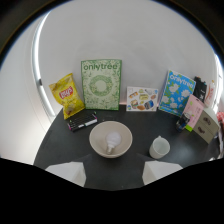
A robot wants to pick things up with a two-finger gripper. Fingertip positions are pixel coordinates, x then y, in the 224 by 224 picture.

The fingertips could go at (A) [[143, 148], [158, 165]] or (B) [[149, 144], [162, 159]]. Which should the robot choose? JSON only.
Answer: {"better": "B", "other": "slips"}

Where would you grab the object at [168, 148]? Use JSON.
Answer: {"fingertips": [[150, 142], [166, 156]]}

